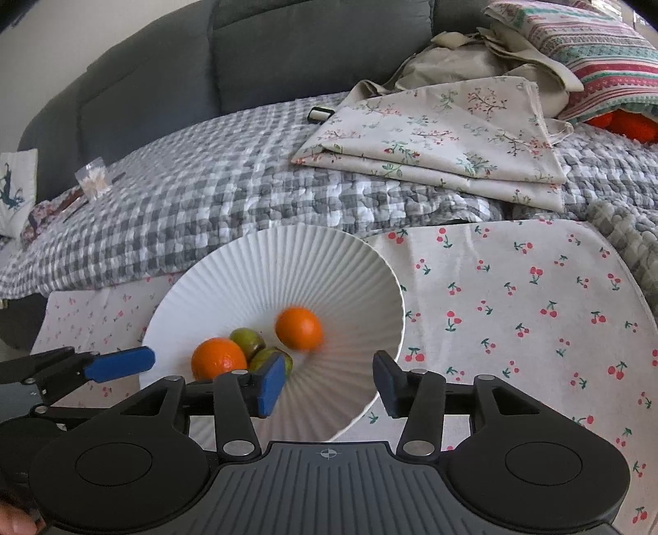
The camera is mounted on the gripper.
what is distance between pixel column 375, row 243 and the white bowl at column 370, row 263
Give it in centimetres.
Answer:
4cm
What distance separates pixel column 440, row 48 from pixel column 551, row 315? Give it in centimetres.
Answer:
55cm
Report the depth value at the white bowl at column 370, row 263. Give it in centimetres.
Answer:
24cm
